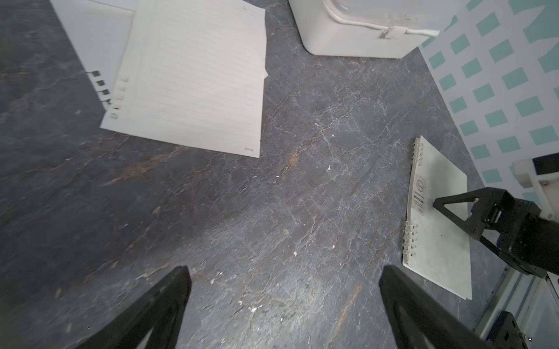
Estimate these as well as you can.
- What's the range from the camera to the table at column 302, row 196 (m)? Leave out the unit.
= 0.239
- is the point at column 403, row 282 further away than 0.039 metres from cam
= yes
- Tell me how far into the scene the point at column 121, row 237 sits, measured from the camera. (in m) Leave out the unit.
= 0.163
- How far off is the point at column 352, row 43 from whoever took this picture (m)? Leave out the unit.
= 0.297
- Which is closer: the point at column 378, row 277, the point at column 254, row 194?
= point at column 254, row 194
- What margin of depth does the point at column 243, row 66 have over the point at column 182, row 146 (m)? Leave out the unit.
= 0.050
